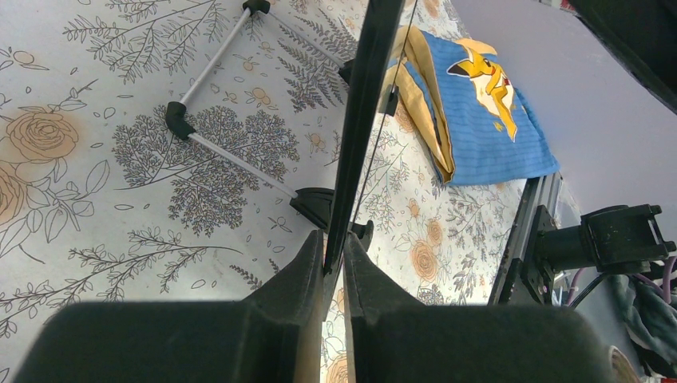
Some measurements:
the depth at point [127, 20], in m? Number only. 0.220
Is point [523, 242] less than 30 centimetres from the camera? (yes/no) no
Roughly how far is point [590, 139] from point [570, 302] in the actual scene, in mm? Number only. 358
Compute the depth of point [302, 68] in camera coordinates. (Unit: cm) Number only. 31.6
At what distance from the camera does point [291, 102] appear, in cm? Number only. 29.4
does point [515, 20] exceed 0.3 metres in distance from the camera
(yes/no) yes
